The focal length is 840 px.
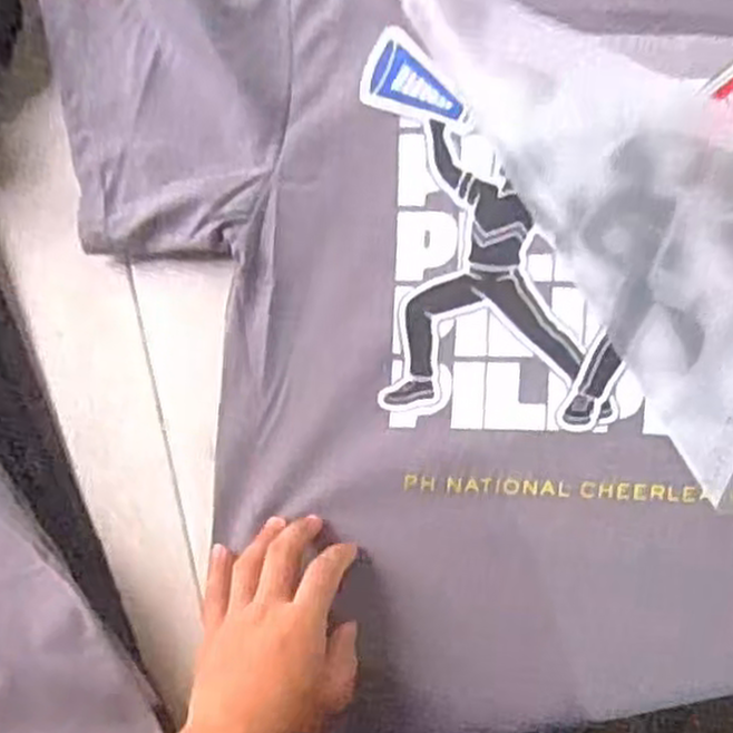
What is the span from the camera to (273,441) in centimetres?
57.8

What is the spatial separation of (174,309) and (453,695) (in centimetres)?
32.1

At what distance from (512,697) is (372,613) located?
0.111m

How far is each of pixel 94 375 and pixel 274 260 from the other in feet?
0.480

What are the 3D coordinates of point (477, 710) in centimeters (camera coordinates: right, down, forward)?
(7.4, 23.0, 52.3)

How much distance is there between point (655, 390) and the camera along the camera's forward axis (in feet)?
1.813

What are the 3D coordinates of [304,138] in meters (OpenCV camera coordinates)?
(-0.035, -0.141, 0.615)

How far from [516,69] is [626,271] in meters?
0.148

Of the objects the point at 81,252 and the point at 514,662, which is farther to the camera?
the point at 81,252

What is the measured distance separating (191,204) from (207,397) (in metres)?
0.125

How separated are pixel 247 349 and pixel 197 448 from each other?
7.4cm

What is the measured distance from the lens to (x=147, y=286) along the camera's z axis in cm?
61.3

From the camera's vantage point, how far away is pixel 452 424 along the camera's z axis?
1.848 feet

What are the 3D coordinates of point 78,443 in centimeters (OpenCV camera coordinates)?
(-19.1, 5.9, 59.9)

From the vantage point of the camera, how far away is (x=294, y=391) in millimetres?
583

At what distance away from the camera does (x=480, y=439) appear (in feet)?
1.831

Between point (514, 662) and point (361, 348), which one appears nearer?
point (514, 662)

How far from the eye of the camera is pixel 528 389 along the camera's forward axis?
56.0 centimetres

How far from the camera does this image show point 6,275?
0.626 meters

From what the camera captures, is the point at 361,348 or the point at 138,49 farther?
the point at 138,49

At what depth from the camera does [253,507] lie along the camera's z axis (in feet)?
1.867
